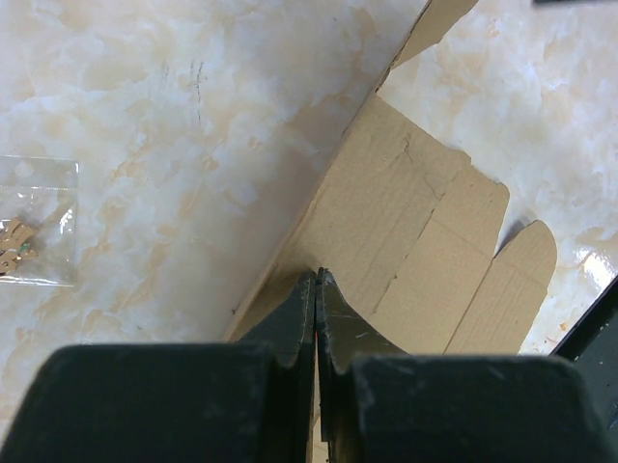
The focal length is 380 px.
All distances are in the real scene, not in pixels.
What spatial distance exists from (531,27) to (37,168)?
0.338 m

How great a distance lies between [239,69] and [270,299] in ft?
0.490

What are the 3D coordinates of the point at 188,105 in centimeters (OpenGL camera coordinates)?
(-7.3, 7.4, -22.0)

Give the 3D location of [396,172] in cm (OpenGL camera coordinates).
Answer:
(3.4, 2.5, -15.7)

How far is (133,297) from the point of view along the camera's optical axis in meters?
0.217

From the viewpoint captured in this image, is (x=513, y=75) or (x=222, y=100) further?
(x=513, y=75)

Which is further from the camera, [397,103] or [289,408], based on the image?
[397,103]

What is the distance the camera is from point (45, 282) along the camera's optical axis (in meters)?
0.205

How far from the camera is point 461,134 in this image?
0.864 ft

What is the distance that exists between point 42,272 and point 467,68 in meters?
0.297

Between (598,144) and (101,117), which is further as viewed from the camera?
(598,144)

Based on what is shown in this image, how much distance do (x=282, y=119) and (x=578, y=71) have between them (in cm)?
23.4

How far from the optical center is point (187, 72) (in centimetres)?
21.9

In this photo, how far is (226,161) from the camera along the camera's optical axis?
0.226 m

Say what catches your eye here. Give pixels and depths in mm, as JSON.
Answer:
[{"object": "cardboard", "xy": [425, 252], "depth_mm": 258}]

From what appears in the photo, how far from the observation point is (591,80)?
0.289 meters

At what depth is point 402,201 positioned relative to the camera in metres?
0.158

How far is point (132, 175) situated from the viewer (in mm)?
214
